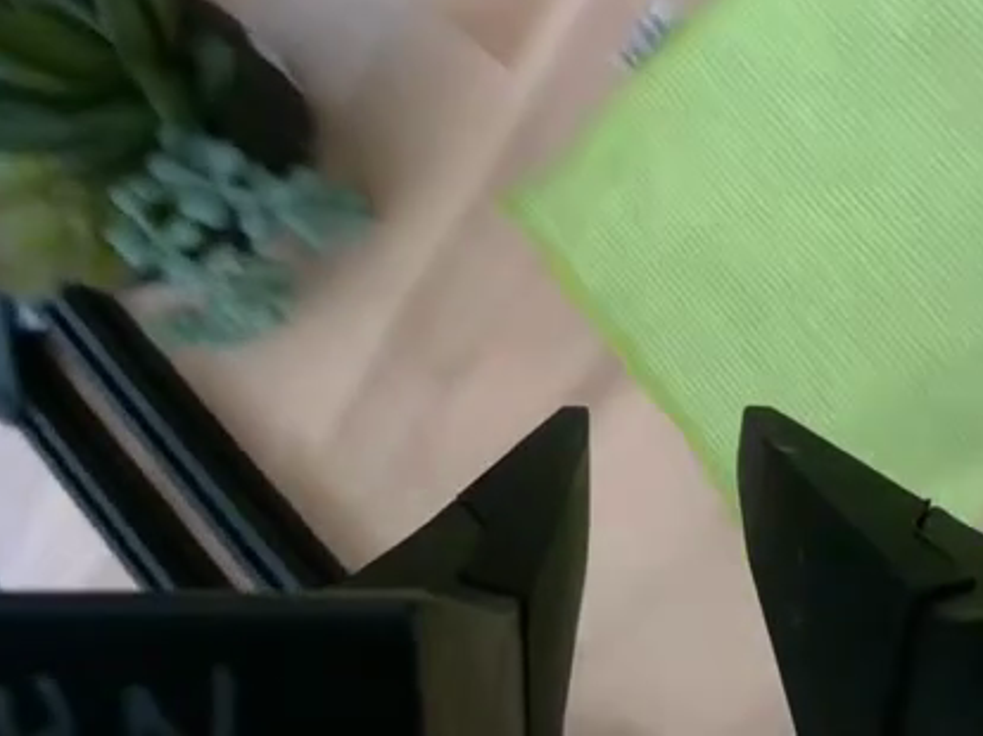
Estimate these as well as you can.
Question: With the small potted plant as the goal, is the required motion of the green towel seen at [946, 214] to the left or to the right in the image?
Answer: left

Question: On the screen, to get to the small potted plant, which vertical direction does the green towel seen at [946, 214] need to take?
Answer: up

